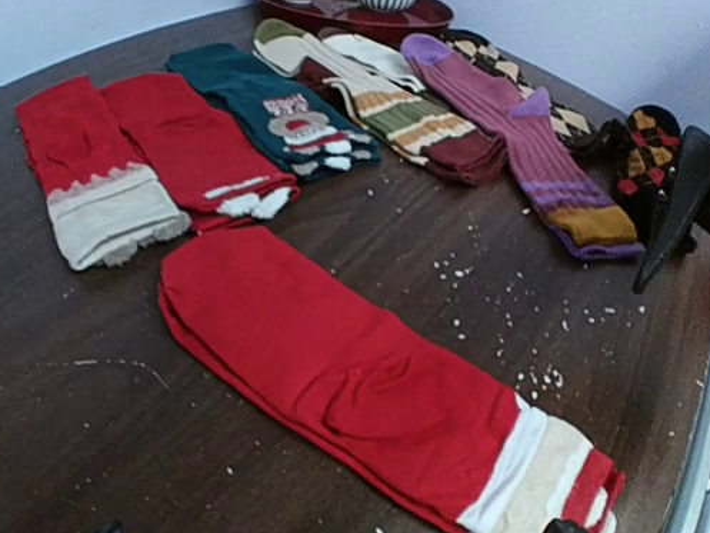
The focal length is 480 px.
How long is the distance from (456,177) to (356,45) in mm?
266

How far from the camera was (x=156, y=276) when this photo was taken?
0.264 metres

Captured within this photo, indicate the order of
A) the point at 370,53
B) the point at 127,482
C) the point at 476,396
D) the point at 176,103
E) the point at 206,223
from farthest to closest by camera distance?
1. the point at 370,53
2. the point at 176,103
3. the point at 206,223
4. the point at 476,396
5. the point at 127,482

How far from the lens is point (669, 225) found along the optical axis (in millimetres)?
180

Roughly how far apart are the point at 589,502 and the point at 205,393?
0.637ft

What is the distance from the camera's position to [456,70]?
0.486 metres

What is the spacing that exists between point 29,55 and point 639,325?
67.5 cm

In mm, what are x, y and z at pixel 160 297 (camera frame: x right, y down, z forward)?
(-103, 16, 240)

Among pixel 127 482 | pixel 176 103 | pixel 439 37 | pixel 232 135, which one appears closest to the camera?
pixel 127 482

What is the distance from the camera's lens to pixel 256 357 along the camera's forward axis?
0.226 meters

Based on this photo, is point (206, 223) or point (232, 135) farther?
point (232, 135)

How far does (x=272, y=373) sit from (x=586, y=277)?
232 millimetres

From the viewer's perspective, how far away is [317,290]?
10.27 inches

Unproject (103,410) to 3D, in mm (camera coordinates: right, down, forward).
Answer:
(-121, 68, 201)

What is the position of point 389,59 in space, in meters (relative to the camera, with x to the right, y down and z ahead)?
(0.041, -0.238, 0.518)

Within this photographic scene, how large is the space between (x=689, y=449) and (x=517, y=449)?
0.430ft

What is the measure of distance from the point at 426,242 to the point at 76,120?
0.309 metres

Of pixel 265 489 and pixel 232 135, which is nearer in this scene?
pixel 265 489

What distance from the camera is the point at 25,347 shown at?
0.216 m

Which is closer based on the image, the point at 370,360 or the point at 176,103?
the point at 370,360

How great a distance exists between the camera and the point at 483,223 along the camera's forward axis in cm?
34.1

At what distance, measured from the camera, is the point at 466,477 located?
0.194 metres

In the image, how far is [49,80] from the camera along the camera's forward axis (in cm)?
43.4
